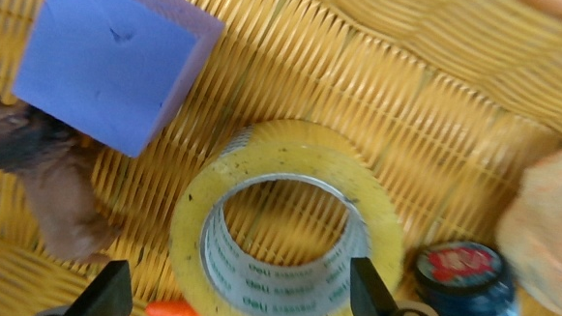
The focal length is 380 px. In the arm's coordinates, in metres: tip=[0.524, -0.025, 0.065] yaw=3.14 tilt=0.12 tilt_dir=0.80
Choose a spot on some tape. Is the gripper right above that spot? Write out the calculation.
Tape: pixel (285, 237)
Going straight down, the gripper lands at: (254, 212)
Gap right in the image ≈ 0.018 m
Gap up in the image ≈ -0.016 m
Image right, in the arm's axes = (cos(yaw), sin(yaw)) = (cos(3.14), sin(3.14)) = (-1.000, 0.002)
Image up, in the arm's axes = (-sin(yaw), cos(yaw)) = (-0.002, -1.000)
Move = gap right · image right + gap up · image up = 0.018 · (-1.000, 0.002) + (-0.016) · (-0.002, -1.000) = (-0.018, 0.016) m
Target = tip + move = (0.524, -0.025) + (-0.018, 0.016) = (0.506, -0.009) m
Length of the move = √((-0.018)² + 0.016²) = 0.024 m
Lined up (within 0.02 m)? 0.024 ≥ 0.02, so no
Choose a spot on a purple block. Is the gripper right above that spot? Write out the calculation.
Purple block: pixel (114, 54)
Going straight down, the gripper lands at: (254, 212)
Gap right in the image ≈ -0.046 m
Gap up in the image ≈ 0.091 m
Image right, in the arm's axes = (cos(yaw), sin(yaw)) = (cos(3.14), sin(3.14)) = (-1.000, 0.002)
Image up, in the arm's axes = (-sin(yaw), cos(yaw)) = (-0.002, -1.000)
Move = gap right · image right + gap up · image up = -0.046 · (-1.000, 0.002) + 0.091 · (-0.002, -1.000) = (0.046, -0.091) m
Target = tip + move = (0.524, -0.025) + (0.046, -0.091) = (0.570, -0.116) m
Length of the move = √(0.046² + (-0.091)²) = 0.102 m
Lined up (within 0.02 m)? 0.102 ≥ 0.02, so no
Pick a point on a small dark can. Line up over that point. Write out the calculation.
Small dark can: pixel (462, 276)
Going straight down, the gripper lands at: (254, 212)
Gap right in the image ≈ 0.109 m
Gap up in the image ≈ -0.023 m
Image right, in the arm's axes = (cos(yaw), sin(yaw)) = (cos(3.14), sin(3.14)) = (-1.000, 0.002)
Image up, in the arm's axes = (-sin(yaw), cos(yaw)) = (-0.002, -1.000)
Move = gap right · image right + gap up · image up = 0.109 · (-1.000, 0.002) + (-0.023) · (-0.002, -1.000) = (-0.109, 0.023) m
Target = tip + move = (0.524, -0.025) + (-0.109, 0.023) = (0.415, -0.002) m
Length of the move = √((-0.109)² + 0.023²) = 0.111 m
Lined up already (within 0.02 m)? 0.111 ≥ 0.02, so no
